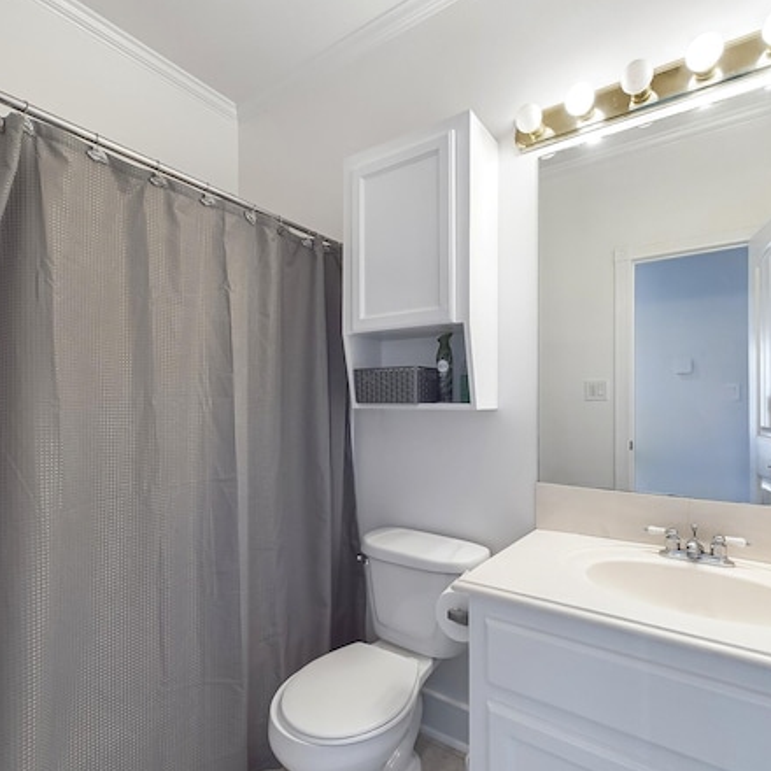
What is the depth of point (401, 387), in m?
1.510
